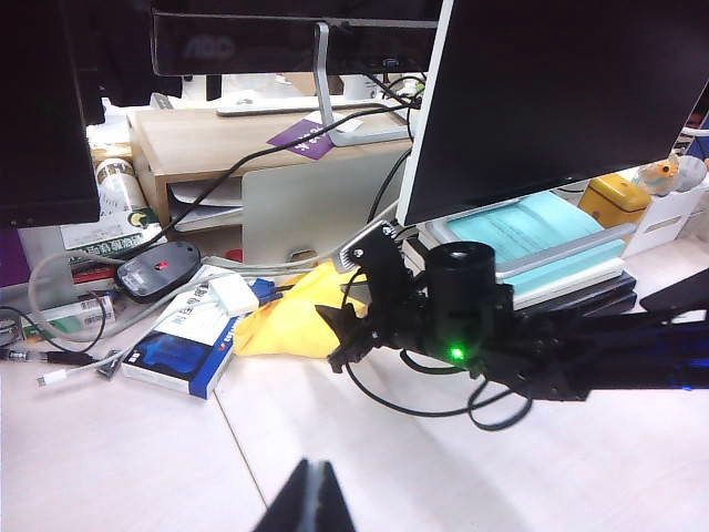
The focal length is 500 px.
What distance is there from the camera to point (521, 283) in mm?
638

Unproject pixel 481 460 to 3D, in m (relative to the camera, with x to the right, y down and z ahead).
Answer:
(0.123, 0.203, 0.530)

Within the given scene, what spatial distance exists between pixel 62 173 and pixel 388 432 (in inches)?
15.40

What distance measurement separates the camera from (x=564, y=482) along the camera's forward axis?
0.524 meters

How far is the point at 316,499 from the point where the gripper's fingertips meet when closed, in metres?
0.013

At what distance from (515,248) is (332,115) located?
0.339 meters

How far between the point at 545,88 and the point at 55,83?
1.458ft

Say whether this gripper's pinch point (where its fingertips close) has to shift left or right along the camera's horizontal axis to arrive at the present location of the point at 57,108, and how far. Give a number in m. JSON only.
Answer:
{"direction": "left", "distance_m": 0.166}

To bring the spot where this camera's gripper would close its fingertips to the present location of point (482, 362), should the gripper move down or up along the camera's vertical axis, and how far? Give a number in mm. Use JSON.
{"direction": "down", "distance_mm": 45}

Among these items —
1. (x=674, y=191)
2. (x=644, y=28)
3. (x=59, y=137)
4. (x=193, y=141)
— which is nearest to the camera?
(x=59, y=137)

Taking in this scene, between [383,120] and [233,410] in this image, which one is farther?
[383,120]

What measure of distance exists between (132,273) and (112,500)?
262mm

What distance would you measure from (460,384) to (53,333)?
46.9 cm

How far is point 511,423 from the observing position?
1.834 ft

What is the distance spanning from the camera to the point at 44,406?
50.7cm

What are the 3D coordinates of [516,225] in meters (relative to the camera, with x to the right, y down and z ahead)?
(0.222, -0.061, 0.731)

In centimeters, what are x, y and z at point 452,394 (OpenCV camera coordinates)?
(10.4, 15.0, 59.5)

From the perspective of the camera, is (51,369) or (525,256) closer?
(51,369)

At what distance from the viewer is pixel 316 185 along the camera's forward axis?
2.208 ft

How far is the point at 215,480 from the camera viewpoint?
473 millimetres

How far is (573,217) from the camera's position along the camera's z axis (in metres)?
0.774

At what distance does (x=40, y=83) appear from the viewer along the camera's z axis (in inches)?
11.00

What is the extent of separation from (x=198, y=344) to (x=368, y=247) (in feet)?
0.758

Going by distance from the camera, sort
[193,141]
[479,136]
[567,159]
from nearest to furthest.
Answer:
[479,136]
[567,159]
[193,141]

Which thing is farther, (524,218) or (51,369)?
(524,218)

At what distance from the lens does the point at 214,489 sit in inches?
18.34

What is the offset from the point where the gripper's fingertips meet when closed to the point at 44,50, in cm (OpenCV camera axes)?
(-16.4, -15.5, 17.8)
